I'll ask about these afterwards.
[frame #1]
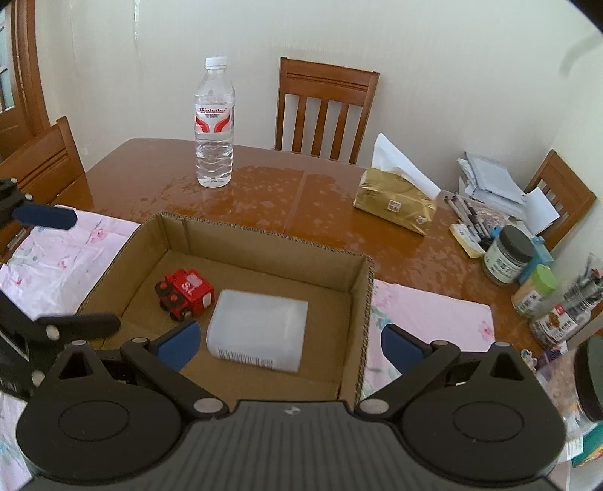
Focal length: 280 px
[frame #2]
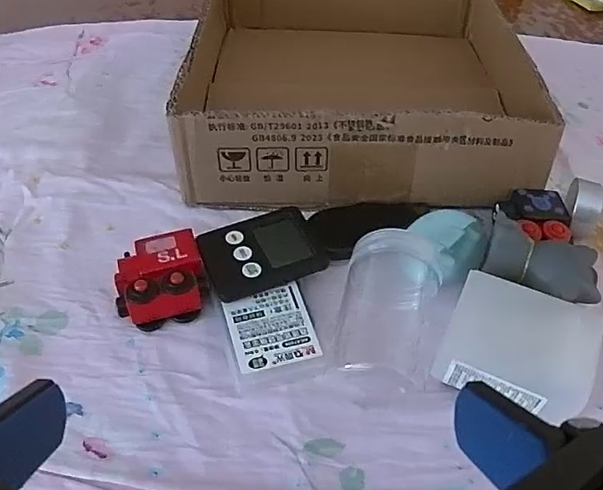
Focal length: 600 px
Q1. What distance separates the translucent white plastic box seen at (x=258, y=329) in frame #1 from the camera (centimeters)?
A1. The translucent white plastic box seen at (x=258, y=329) in frame #1 sits about 23.4 cm away.

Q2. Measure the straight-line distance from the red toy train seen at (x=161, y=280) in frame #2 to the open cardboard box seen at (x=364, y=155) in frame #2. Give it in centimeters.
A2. Roughly 14.6 cm.

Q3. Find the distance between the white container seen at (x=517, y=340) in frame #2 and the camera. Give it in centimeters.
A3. It's roughly 29.1 cm from the lens.

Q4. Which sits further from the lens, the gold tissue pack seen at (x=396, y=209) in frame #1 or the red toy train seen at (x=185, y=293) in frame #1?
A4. That's the gold tissue pack.

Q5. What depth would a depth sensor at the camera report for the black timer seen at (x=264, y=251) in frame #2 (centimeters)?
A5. That's 35.0 cm.

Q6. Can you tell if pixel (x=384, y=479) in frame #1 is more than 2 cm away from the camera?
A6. yes

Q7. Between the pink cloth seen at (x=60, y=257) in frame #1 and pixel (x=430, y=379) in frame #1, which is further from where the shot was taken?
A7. The pink cloth seen at (x=60, y=257) in frame #1 is the farther one.

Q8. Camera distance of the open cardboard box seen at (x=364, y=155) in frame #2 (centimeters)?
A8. 36.7 cm, roughly.

